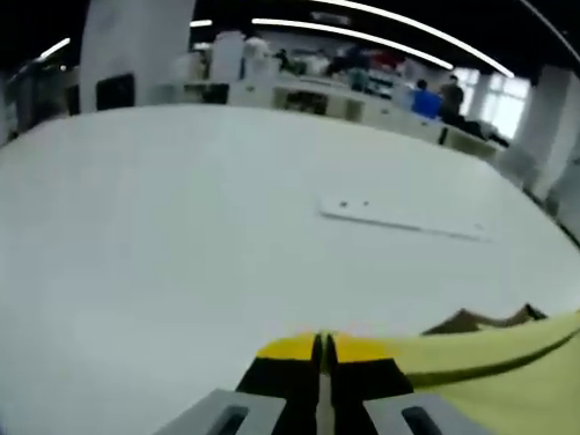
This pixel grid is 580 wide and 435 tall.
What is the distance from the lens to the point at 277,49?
16.346 ft

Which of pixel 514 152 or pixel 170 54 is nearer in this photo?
pixel 514 152

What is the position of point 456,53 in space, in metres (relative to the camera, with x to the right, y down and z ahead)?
(3.815, -4.091, 3.923)

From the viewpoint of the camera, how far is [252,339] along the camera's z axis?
0.485 feet

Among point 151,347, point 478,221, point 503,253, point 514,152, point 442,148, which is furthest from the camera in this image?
point 514,152

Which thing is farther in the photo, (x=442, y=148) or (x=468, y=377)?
(x=442, y=148)

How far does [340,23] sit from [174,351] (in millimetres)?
6589

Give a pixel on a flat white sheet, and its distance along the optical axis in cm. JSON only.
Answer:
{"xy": [404, 215], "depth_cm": 30.2}

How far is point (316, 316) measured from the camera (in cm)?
16.9

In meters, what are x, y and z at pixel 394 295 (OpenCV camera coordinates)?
(0.088, 0.067, 0.190)

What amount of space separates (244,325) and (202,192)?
0.192 metres

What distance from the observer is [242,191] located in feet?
1.007

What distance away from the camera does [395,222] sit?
0.284m

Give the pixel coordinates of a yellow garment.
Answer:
(520,386)

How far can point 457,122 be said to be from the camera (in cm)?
204.0

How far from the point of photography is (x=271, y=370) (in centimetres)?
7.7

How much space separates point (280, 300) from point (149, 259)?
123mm

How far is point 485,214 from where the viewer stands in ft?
1.157

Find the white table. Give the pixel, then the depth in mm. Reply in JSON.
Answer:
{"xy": [173, 248], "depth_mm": 210}

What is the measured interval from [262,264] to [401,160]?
44.7 centimetres
